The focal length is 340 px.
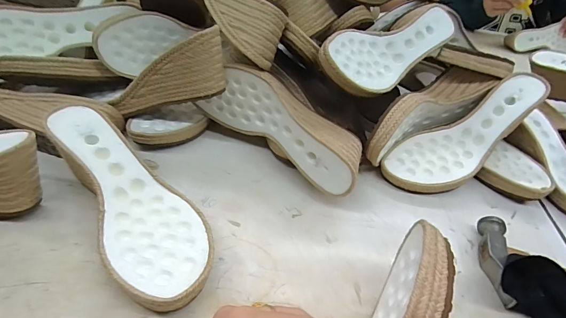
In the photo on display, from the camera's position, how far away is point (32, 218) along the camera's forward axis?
32.4cm

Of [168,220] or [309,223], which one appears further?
[309,223]

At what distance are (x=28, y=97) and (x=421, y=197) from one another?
1.556 feet

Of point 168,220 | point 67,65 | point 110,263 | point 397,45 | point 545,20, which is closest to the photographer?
point 110,263

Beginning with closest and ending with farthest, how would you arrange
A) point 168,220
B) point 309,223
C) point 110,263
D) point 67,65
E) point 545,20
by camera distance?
point 110,263
point 168,220
point 309,223
point 67,65
point 545,20

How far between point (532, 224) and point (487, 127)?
0.417 feet

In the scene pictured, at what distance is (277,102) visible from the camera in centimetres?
38.6

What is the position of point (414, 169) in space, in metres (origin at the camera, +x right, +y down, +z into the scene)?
(0.161, 0.013, 0.419)

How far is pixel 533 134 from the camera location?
47.0 centimetres

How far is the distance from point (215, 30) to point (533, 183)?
41.9cm

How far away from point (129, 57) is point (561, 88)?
0.65 metres

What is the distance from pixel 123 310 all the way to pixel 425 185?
33.4 centimetres

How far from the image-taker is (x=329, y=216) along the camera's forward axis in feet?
1.20

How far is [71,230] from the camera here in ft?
1.05

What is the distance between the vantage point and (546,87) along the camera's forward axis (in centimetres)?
42.6

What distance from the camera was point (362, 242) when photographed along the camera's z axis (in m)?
0.34

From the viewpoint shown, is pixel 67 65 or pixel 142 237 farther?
pixel 67 65

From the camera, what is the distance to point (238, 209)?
1.170 ft

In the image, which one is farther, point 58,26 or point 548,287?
point 58,26

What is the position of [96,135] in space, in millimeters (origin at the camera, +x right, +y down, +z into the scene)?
(-184, -23, 336)

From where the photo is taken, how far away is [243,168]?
406 mm

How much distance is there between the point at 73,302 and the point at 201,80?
23.7 centimetres

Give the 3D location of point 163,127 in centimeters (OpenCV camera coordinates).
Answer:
(-14.4, -3.8, 41.0)
